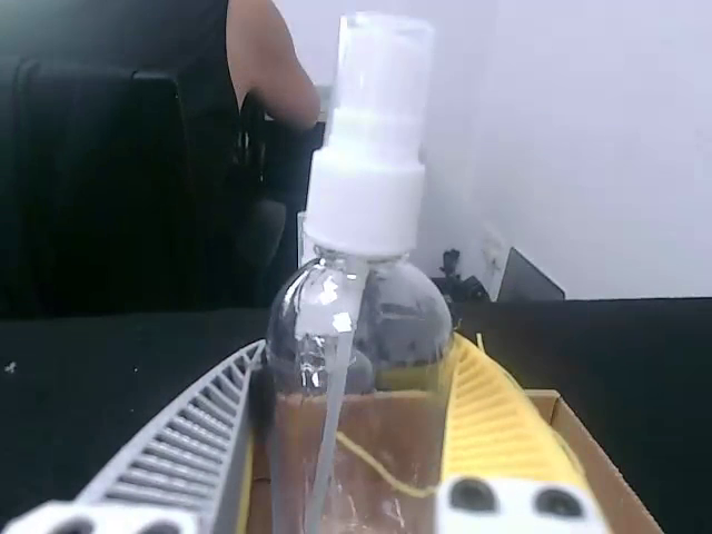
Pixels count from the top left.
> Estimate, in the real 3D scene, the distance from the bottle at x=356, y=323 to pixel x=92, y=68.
Roughly 51.1 cm
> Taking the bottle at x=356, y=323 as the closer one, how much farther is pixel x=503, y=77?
Roughly 136.7 cm
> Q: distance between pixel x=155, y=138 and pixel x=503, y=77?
Roughly 120.7 cm
